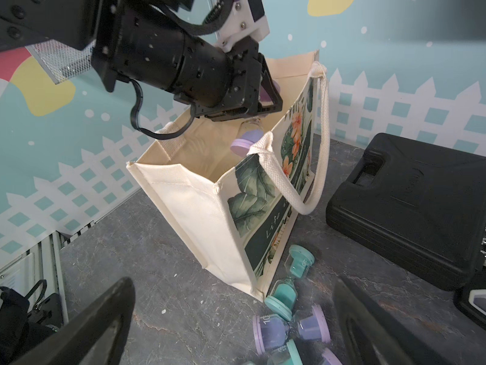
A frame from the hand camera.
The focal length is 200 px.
Is the canvas bag at (193, 205) less than 11 centimeters from the gripper's fingertips? no
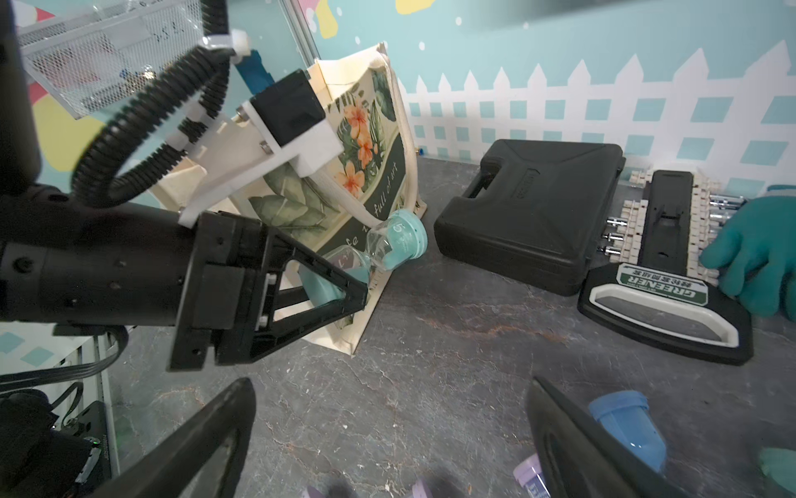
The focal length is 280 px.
Is the canvas bag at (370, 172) less than 10 centimeters from the gripper's fingertips? no
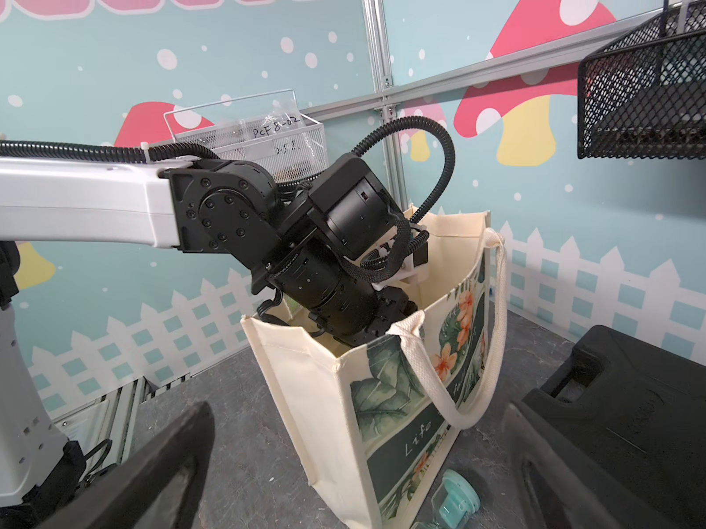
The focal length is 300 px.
Is the teal hourglass at (453, 501) less than 15 centimeters from the gripper's fingertips? no
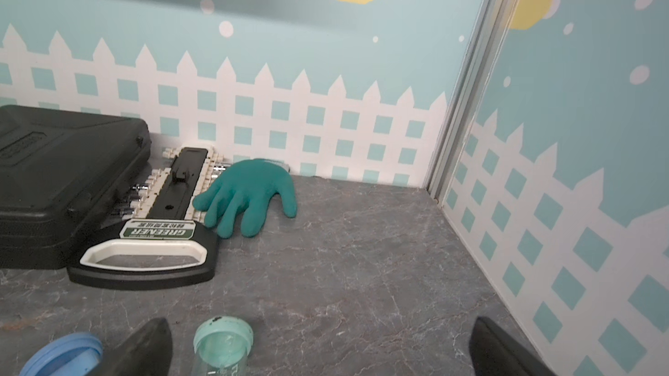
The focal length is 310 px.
Is the teal hourglass at (218, 357) less than 9 centimeters from the gripper's fingertips? no
